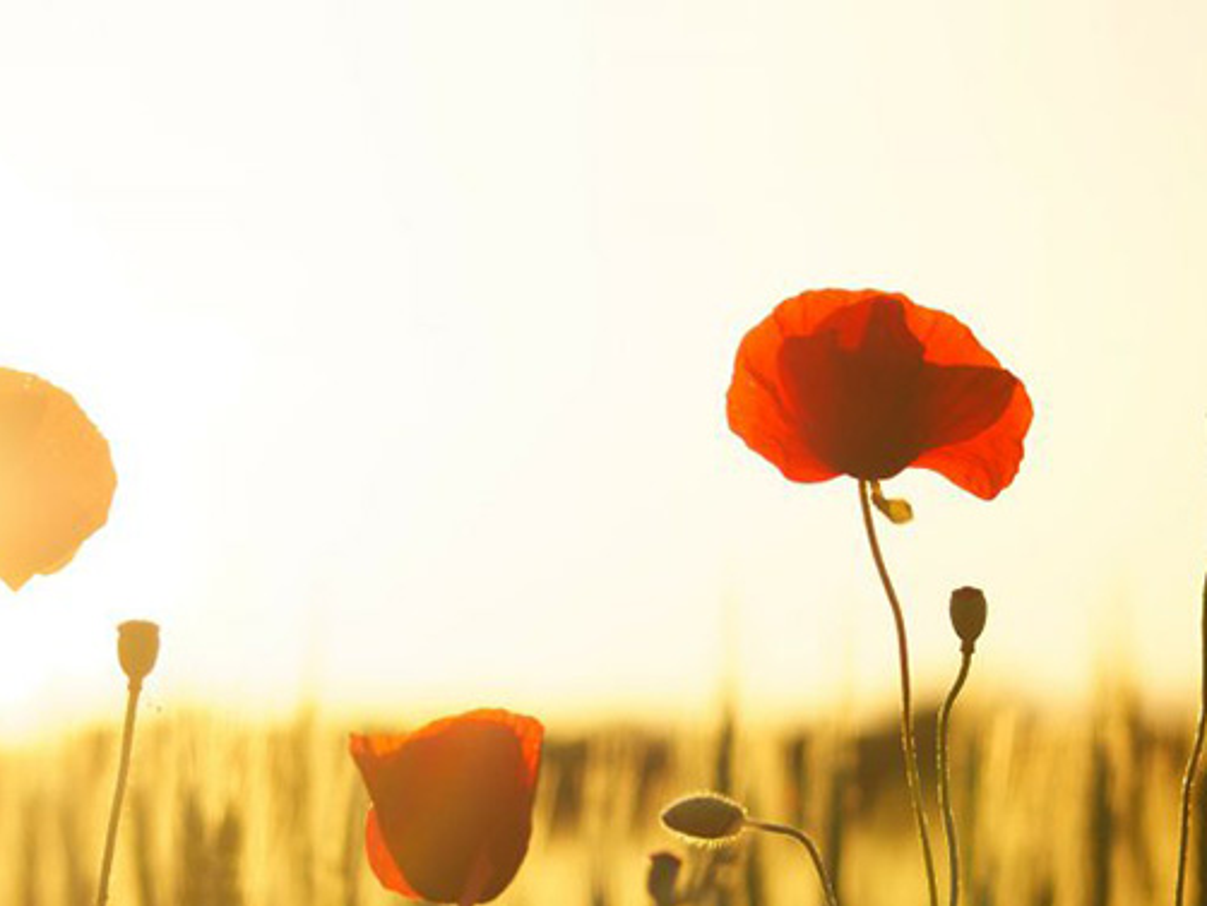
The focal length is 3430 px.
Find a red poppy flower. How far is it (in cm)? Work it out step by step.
Pixel: (876, 392)
Opposite edges: (736, 366), (1030, 424)
Size in the image = √((1030 - 736)² + (424 - 366)²) = 300 px
Real size ≈ 6.9 cm
Depth = focal length × real size / size in the image = 3430 × 6.9 / 300 = 78.9 cm
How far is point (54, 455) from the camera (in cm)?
76.8
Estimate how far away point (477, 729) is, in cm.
74.1
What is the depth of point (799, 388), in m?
0.792
